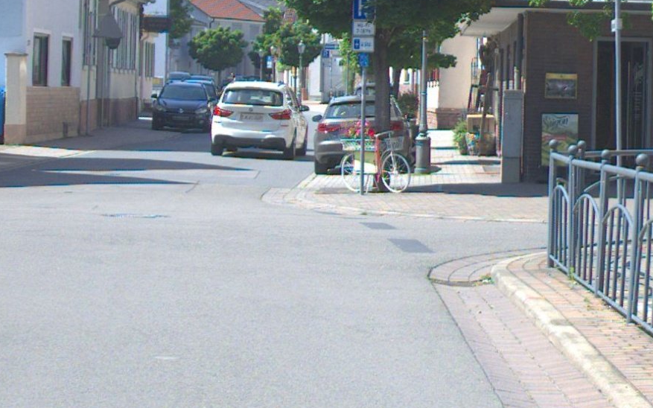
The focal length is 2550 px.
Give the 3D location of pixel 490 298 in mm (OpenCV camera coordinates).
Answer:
(1236, 712, 19238)

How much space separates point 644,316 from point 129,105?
6201 centimetres

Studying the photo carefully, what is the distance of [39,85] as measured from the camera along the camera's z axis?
57086 millimetres

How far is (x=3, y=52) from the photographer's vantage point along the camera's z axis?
51301 millimetres

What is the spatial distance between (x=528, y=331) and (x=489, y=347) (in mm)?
1472

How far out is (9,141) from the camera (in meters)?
52.2

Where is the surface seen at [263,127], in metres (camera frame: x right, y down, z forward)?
(-1.32, -1.59, 53.66)

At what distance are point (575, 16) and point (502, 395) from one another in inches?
1144

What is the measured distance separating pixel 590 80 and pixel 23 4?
817 inches

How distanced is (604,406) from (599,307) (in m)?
4.95

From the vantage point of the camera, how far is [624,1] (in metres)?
39.8

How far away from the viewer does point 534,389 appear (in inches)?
494

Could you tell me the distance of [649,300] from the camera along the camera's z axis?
1691cm

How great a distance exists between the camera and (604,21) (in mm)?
35760

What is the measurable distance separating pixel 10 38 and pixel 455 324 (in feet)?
141

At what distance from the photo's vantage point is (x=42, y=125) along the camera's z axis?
187ft

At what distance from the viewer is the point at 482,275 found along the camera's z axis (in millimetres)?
21900

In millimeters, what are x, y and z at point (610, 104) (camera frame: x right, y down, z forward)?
(4523, -1571, 40551)
